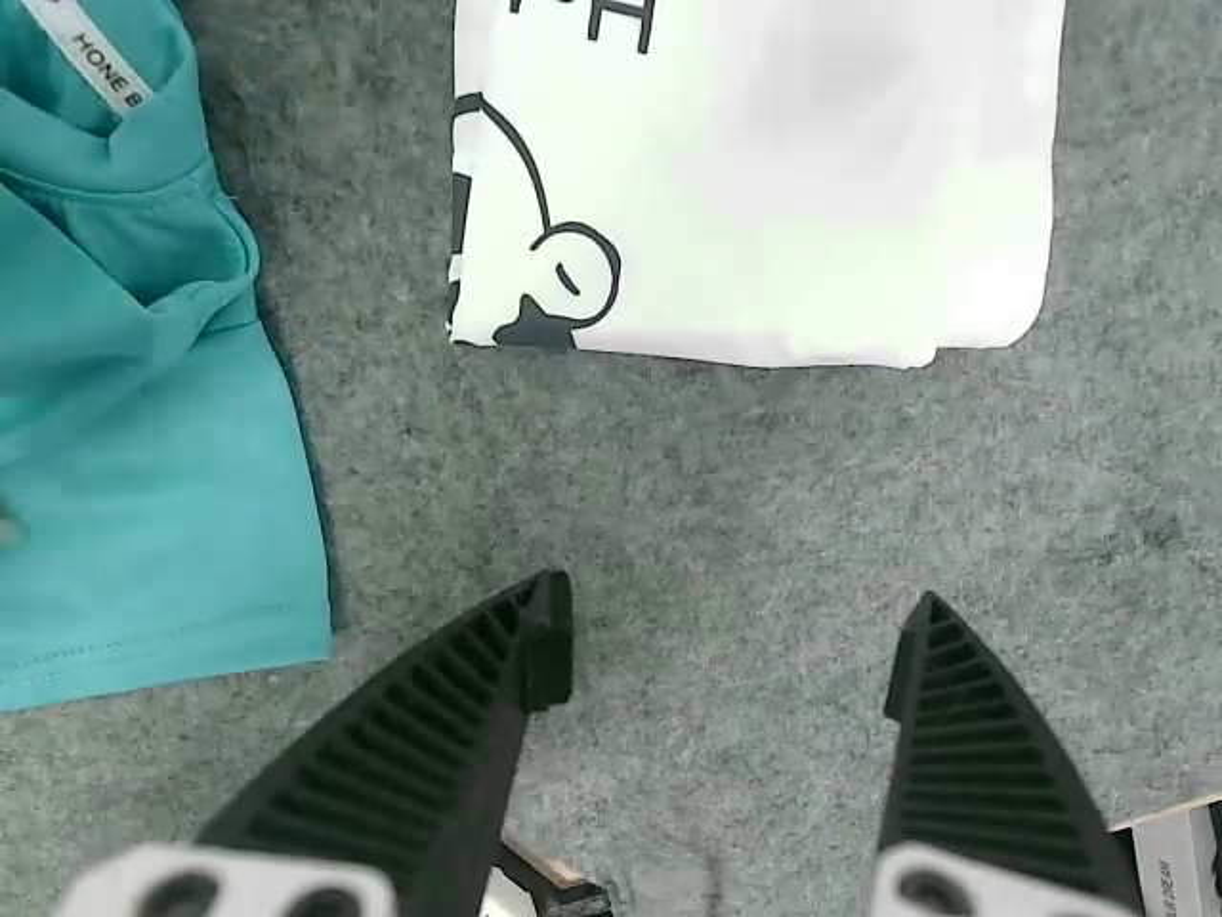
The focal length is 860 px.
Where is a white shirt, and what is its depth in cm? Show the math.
Pixel: (802, 174)
Opposite edges: (453, 184), (1053, 184)
Apparent size = 1053 - 453 = 600 px
Real size ≈ 15.8 cm
Distance from the camera = focal length × real size / apparent size = 860 × 15.8 / 600 = 22.6 cm
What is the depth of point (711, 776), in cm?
27.9
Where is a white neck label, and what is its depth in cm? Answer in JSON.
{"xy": [104, 60], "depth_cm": 20.4}
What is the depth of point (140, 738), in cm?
26.1
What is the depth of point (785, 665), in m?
0.28
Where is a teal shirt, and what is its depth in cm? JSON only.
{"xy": [132, 440], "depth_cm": 24.3}
